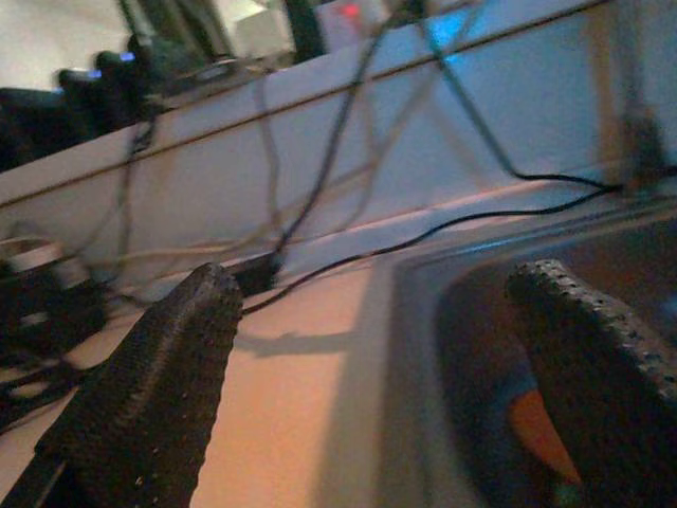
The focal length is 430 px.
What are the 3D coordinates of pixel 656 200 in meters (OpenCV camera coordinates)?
(0.307, -0.057, 0.418)

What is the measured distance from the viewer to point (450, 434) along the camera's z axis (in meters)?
0.22

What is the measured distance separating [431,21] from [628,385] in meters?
0.45

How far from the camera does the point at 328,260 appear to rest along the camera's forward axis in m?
0.54

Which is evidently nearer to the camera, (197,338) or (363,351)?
(197,338)

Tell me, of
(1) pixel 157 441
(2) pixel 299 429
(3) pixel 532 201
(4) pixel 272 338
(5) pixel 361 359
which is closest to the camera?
(1) pixel 157 441

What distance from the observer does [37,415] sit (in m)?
0.39

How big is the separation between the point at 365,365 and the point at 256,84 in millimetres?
341

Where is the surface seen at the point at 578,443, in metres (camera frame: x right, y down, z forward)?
(0.042, 0.033, 0.076)

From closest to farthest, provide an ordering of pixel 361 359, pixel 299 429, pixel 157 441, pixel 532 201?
pixel 157 441 → pixel 299 429 → pixel 361 359 → pixel 532 201

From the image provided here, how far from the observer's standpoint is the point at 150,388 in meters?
0.06

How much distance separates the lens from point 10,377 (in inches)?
18.75

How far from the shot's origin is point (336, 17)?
0.48 metres

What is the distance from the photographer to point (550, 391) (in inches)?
3.35

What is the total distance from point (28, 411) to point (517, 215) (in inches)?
21.01

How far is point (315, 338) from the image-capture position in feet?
1.22

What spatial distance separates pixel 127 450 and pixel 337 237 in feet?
1.58

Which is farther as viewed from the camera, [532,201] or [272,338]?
[532,201]

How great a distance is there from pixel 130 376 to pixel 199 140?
500 millimetres

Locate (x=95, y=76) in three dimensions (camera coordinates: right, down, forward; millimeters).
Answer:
(-325, -240, 561)

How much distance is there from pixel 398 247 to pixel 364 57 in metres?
0.21

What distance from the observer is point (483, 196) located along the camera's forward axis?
49.9 centimetres

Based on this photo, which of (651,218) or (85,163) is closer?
(651,218)
